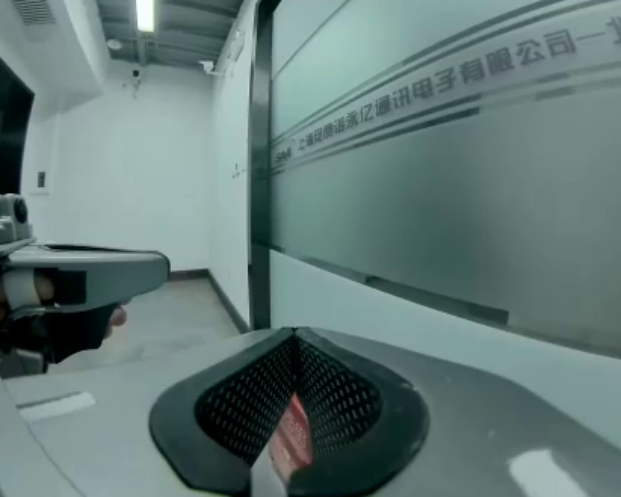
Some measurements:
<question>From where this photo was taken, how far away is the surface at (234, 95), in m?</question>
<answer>1.603 meters</answer>
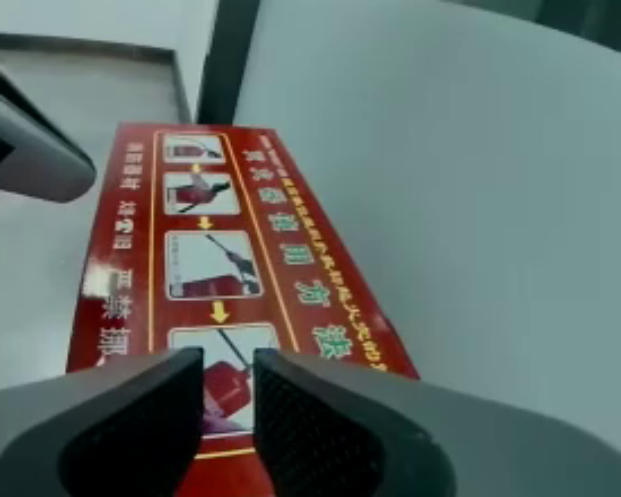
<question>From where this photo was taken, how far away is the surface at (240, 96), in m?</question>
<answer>0.917 meters</answer>
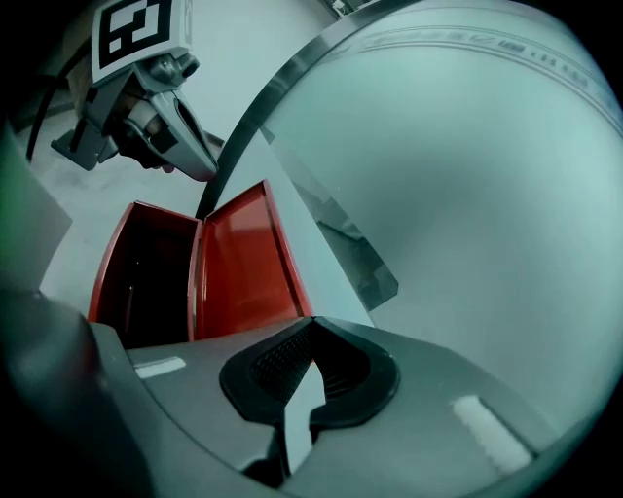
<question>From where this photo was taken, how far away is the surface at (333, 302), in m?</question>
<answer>0.145 meters</answer>
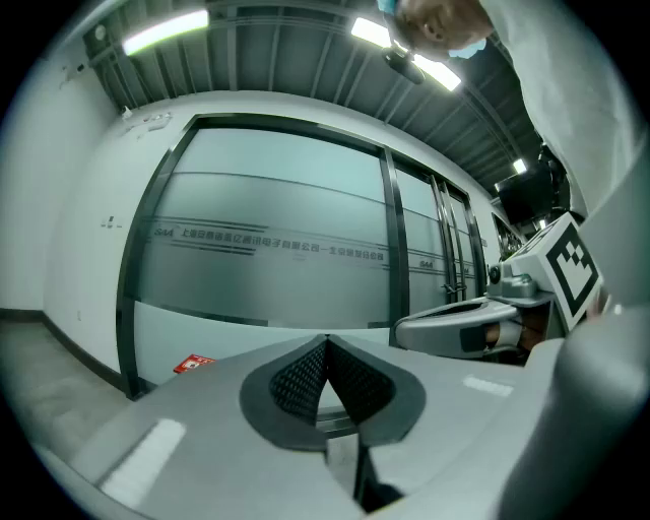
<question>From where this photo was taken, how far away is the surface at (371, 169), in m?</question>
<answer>1.212 meters</answer>
